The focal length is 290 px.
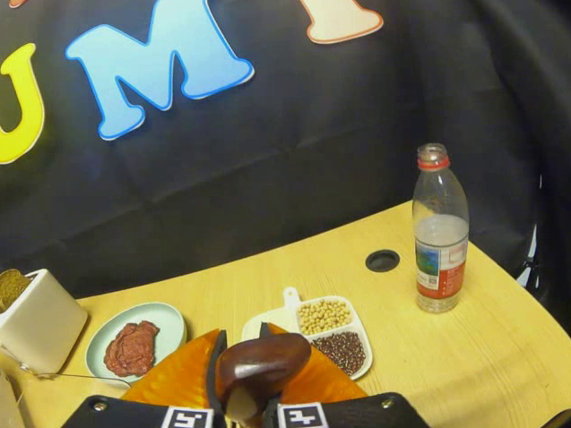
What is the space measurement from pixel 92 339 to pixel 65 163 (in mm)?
429

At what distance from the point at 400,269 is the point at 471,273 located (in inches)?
4.33

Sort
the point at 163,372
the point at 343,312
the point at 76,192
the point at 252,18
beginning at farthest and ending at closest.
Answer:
the point at 76,192 > the point at 252,18 > the point at 343,312 > the point at 163,372

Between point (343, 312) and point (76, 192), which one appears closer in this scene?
point (343, 312)

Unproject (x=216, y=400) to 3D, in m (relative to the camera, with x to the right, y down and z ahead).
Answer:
(-0.020, 0.071, 0.075)

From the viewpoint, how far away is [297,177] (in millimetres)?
556

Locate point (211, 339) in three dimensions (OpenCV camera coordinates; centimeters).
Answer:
(-3.3, 6.9, 12.3)

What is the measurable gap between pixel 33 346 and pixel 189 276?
1.216 feet

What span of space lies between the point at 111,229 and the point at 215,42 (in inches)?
19.92

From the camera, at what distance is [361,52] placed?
1.531 ft

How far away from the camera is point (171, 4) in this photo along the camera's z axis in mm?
397

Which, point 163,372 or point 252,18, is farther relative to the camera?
point 252,18

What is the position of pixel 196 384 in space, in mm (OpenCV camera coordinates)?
(-29, 71, 84)

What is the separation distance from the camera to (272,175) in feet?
1.806

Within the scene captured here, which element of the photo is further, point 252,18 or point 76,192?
point 76,192

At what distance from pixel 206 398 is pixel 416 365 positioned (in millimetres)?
265

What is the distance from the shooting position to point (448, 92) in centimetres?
47.7

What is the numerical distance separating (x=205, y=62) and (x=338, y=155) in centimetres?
32.5

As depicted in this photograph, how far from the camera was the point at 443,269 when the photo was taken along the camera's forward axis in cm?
25.8

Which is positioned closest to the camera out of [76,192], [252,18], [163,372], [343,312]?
[163,372]

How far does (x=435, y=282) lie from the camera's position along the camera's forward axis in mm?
271

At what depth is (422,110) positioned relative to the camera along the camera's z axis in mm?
522

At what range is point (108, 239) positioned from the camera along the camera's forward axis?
57.2 cm
